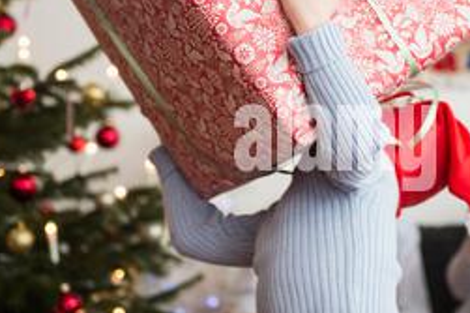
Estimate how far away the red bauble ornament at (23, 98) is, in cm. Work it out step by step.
Endpoints: (10, 97), (36, 97)
Real span ≈ 6.8 cm
Apparent span = 36 - 10 = 26 px
Focal length ≈ 1100 px
Distance = focal length × real span / apparent span = 1100 × 6.8 / 26 = 287.7 cm
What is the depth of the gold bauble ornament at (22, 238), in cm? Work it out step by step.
Endpoints: (20, 221), (20, 252)
Real span ≈ 7.8 cm
Apparent span = 252 - 221 = 31 px
Distance = focal length × real span / apparent span = 1100 × 7.8 / 31 = 276.8 cm
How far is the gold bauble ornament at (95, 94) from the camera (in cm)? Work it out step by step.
Endpoints: (82, 94), (107, 94)
Real span ≈ 6.7 cm
Apparent span = 107 - 82 = 25 px
Distance = focal length × real span / apparent span = 1100 × 6.7 / 25 = 294.8 cm
